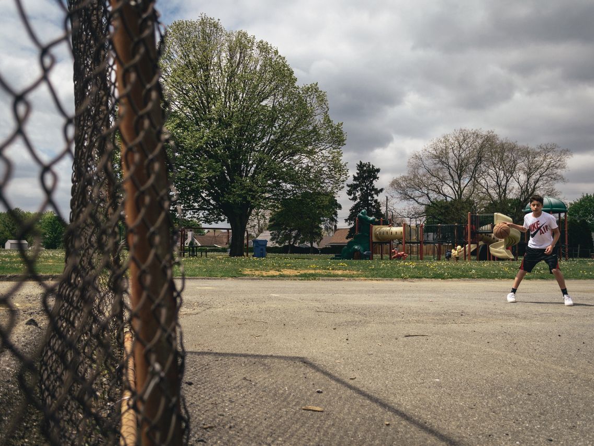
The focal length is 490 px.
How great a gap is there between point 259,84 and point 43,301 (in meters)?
33.0

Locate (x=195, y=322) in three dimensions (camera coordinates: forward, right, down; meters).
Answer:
(5.90, -1.20, 1.18)

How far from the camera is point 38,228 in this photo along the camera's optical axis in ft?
3.72

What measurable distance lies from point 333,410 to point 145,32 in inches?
98.2

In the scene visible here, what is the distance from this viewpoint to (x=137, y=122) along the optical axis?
132 cm

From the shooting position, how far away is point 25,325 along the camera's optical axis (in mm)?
4647

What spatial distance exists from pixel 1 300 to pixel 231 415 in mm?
2185

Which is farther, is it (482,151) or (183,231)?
(482,151)

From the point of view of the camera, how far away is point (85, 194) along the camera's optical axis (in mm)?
2034

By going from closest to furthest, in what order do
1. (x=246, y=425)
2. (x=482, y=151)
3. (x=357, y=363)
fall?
1. (x=246, y=425)
2. (x=357, y=363)
3. (x=482, y=151)

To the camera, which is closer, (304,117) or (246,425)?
(246,425)

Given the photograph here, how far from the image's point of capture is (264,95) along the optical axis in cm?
3310

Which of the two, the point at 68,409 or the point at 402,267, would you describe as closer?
the point at 68,409

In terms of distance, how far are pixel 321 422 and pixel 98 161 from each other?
200 cm

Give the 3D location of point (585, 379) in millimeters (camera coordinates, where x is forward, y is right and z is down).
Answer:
(3717, 2209, 1196)

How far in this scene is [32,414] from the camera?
101 inches

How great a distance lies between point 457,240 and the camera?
3153 centimetres

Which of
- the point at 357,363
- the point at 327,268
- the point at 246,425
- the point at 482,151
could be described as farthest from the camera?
the point at 482,151

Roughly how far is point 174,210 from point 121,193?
160cm

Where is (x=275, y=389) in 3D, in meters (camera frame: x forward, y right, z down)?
(3.42, -0.15, 1.15)

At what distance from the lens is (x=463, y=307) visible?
24.4 ft

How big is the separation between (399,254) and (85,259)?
104 feet

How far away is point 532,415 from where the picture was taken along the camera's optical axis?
2.99 m
